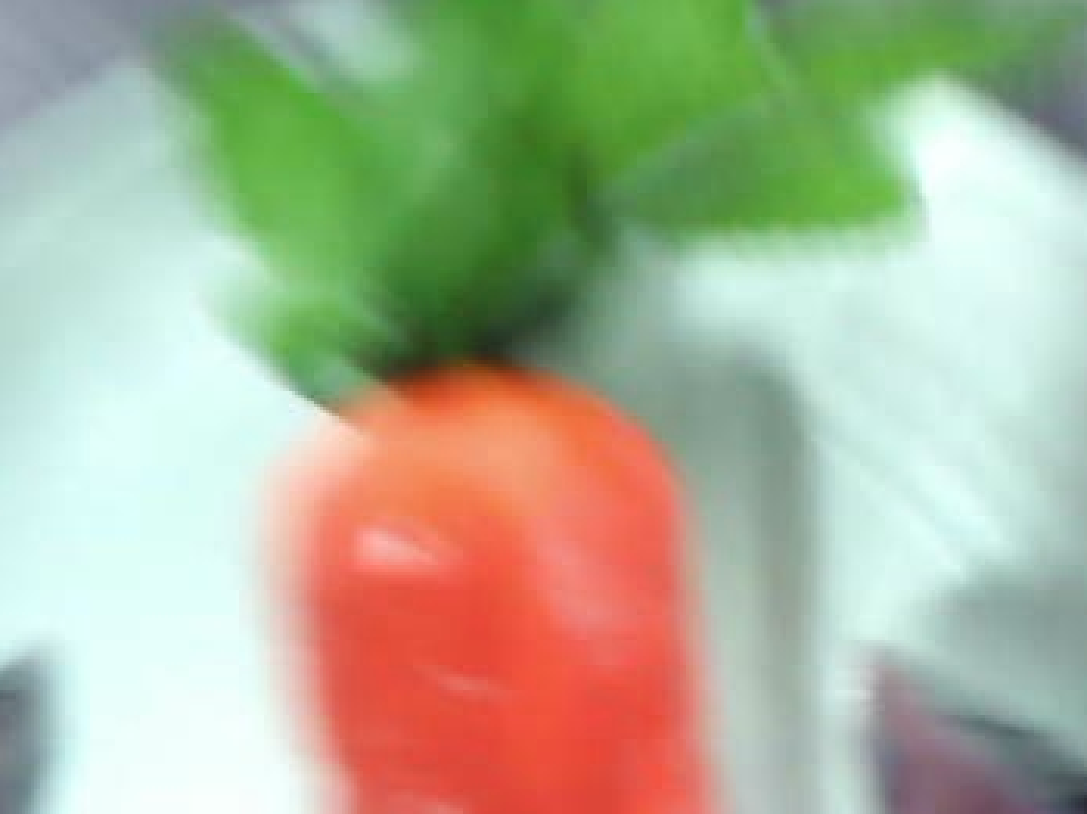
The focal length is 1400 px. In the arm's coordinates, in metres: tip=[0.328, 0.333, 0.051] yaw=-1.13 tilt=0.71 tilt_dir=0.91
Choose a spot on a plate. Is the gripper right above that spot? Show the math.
Plate: at (1001, 448)
Spot straight below the gripper: (461, 682)
Gap right in the image ≈ 0.051 m
Gap up in the image ≈ 0.026 m
Image right, in the arm's axes = (cos(yaw), sin(yaw)) = (cos(-1.13), sin(-1.13)) = (0.427, -0.904)
Image up, in the arm's axes = (-sin(yaw), cos(yaw)) = (0.904, 0.427)
Move = gap right × image right + gap up × image up = 0.051 × (0.427, -0.904) + 0.026 × (0.904, 0.427) = (0.045, -0.035) m
New position = tip + move = (0.328, 0.333) + (0.045, -0.035) = (0.373, 0.298) m
Distance to move = √(0.045² + (-0.035)²) = 0.057 m
Lined up (within 0.02 m)? 0.057 ≥ 0.02, so no
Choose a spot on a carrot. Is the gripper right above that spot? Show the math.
Carrot: at (600, 91)
Spot straight below the gripper: (461, 682)
Gap right in the image ≈ 0.018 m
Gap up in the image ≈ 0.054 m
Image right, in the arm's axes = (cos(yaw), sin(yaw)) = (cos(-1.13), sin(-1.13)) = (0.427, -0.904)
Image up, in the arm's axes = (-sin(yaw), cos(yaw)) = (0.904, 0.427)
Move = gap right × image right + gap up × image up = 0.018 × (0.427, -0.904) + 0.054 × (0.904, 0.427) = (0.057, 0.007) m
New position = tip + move = (0.328, 0.333) + (0.057, 0.007) = (0.385, 0.340) m
Distance to move = √(0.057² + 0.007²) = 0.057 m
Lined up (within 0.02 m)? 0.057 ≥ 0.02, so no
